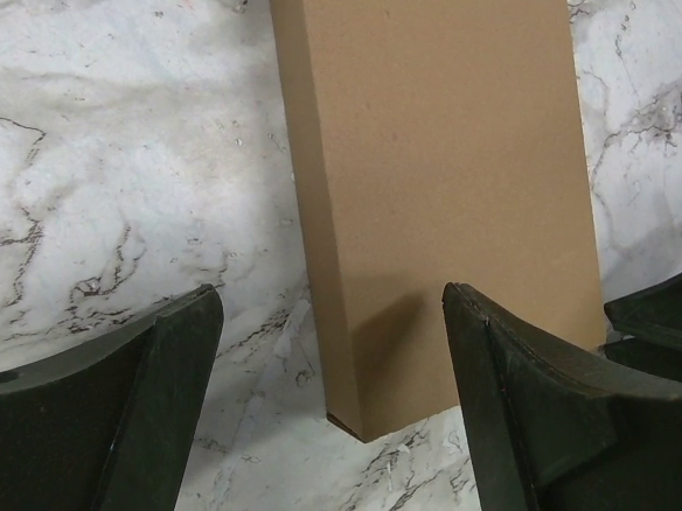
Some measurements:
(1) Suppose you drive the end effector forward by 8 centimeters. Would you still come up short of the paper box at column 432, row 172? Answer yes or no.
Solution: No
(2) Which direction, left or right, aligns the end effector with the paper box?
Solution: Right
